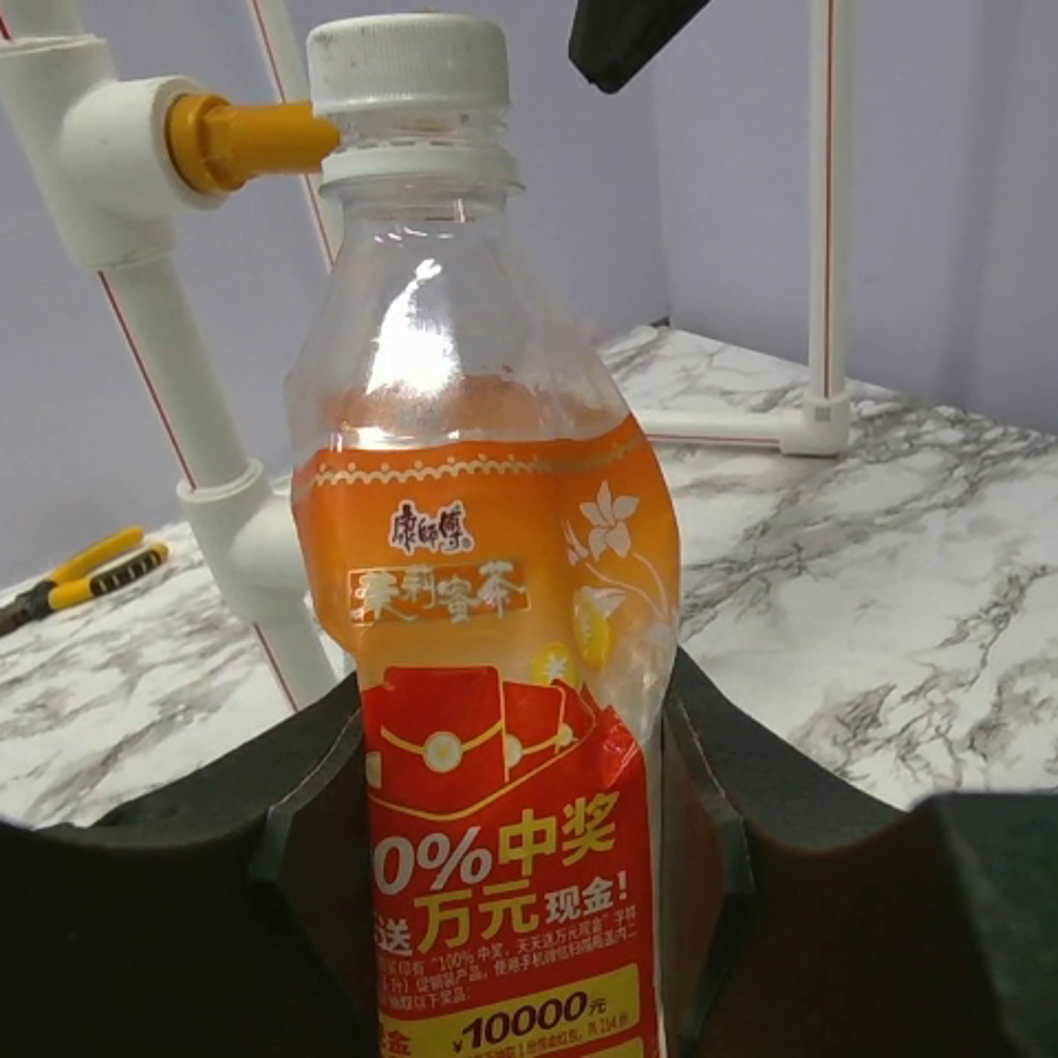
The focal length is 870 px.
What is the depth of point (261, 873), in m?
0.066
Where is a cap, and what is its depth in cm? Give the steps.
Position in the image: (382, 60)
Edges: (310, 69), (506, 59)
Size in the image = sqrt((506 - 310)^2 + (69 - 59)^2) = 196 px
True size: about 2.7 cm
Distance = focal length * true size / size in the image = 870 * 2.7 / 196 = 12.0 cm
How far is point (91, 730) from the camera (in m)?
0.491
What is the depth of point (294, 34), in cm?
61.6
